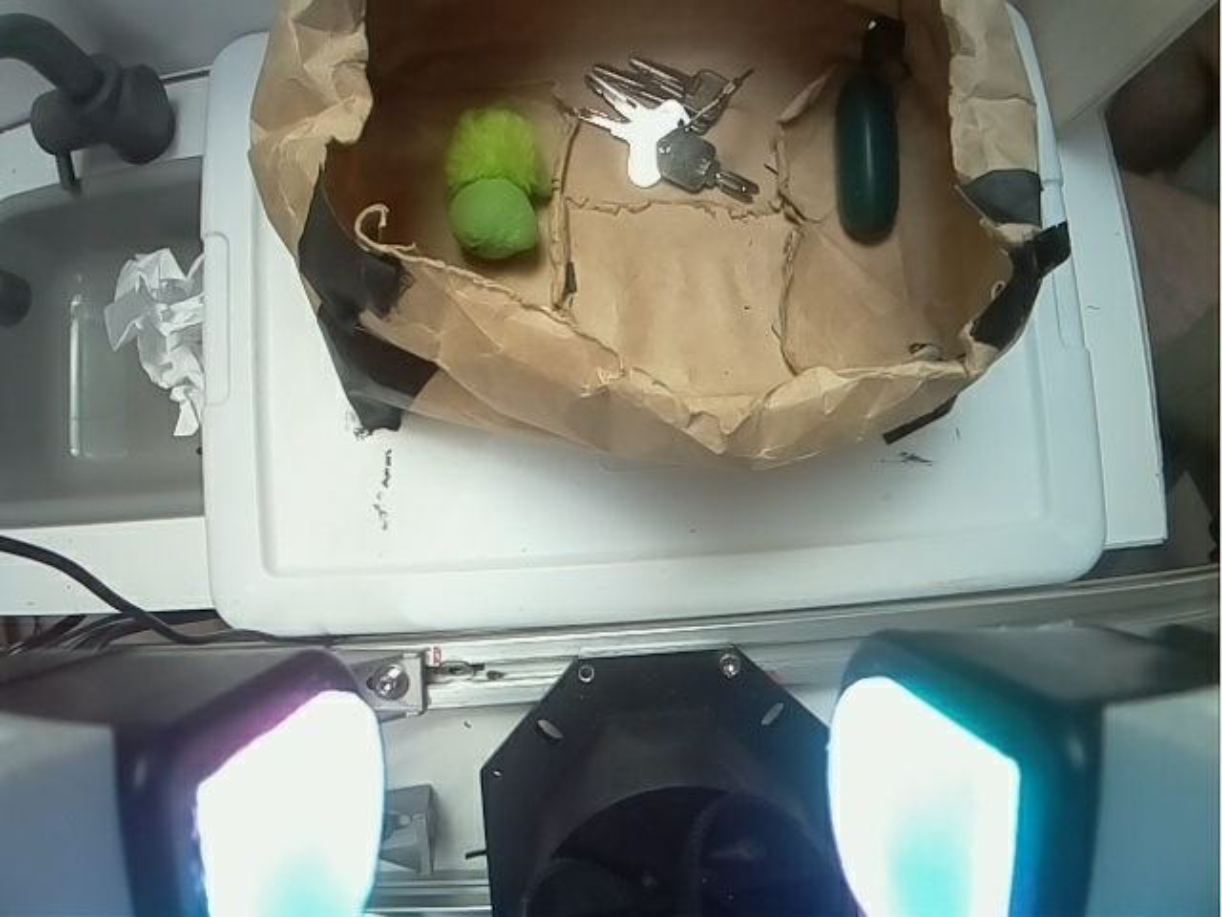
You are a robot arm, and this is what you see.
<question>how wide would u say the green plush located at (493, 161) is</question>
<answer>4.5 centimetres.</answer>
<question>Tell me how far into the scene the green plush located at (493, 161) sits, measured from the camera.</question>
<answer>25.9 centimetres.</answer>
